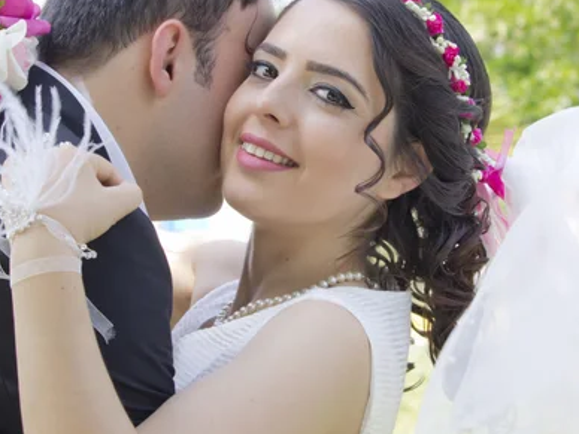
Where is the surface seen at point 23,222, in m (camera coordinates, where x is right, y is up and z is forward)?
(-0.51, -0.01, 2.02)

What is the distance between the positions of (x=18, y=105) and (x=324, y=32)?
0.95 m

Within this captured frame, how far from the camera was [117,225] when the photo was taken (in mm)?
2259

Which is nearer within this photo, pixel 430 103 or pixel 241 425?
pixel 241 425

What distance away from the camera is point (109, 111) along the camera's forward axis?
2748mm

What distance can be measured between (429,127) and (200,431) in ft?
4.02

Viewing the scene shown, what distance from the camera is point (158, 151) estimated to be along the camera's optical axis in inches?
114

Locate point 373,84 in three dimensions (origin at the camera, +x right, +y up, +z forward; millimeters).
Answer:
(234, 369, 2925)

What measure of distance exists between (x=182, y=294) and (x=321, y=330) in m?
1.34

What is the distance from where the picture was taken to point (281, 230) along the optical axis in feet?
10.2

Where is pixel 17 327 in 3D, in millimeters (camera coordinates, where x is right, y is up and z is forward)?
(-519, -211, 2031)

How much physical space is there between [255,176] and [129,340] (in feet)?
2.48

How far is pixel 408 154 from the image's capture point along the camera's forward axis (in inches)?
121

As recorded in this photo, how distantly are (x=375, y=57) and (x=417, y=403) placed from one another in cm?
614

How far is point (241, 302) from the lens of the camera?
3.32 meters

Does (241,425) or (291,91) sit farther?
(291,91)

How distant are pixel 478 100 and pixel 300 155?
704mm

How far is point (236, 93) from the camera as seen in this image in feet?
9.65

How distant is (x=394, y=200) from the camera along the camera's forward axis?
3.29 metres

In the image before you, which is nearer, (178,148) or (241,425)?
(241,425)

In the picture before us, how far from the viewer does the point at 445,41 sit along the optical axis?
3.08 metres
